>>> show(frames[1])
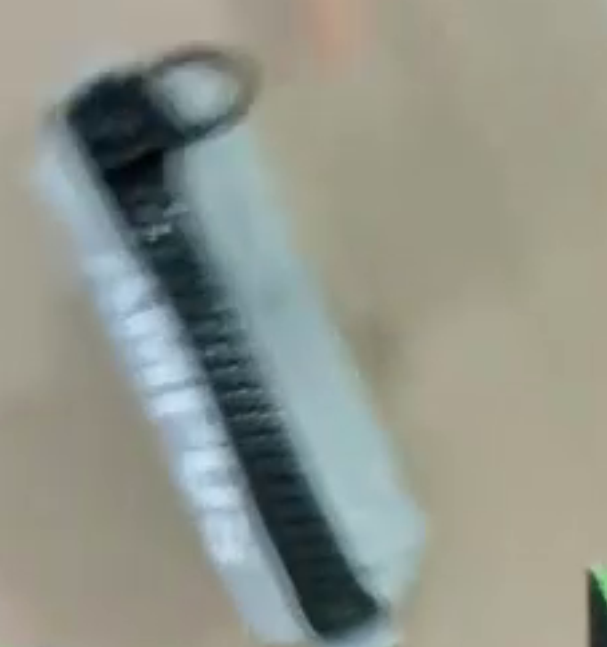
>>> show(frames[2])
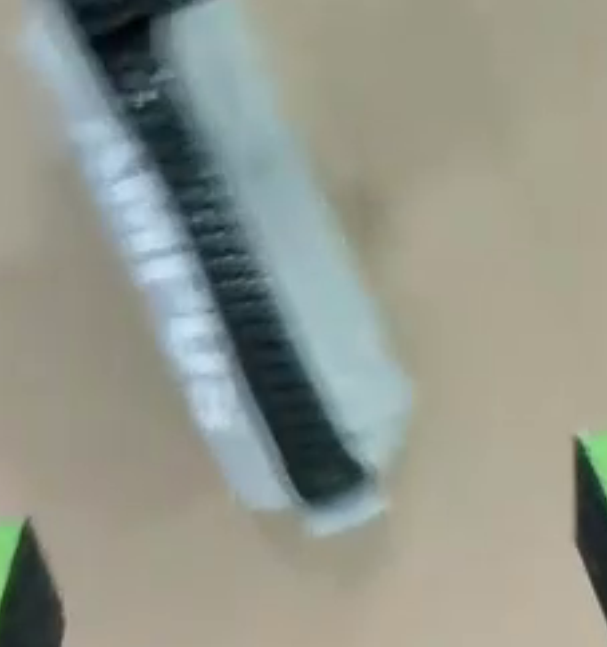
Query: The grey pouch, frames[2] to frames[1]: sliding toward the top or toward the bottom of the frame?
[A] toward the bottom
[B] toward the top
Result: [A]
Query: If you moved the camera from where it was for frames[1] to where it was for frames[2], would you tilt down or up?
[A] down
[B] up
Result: [A]
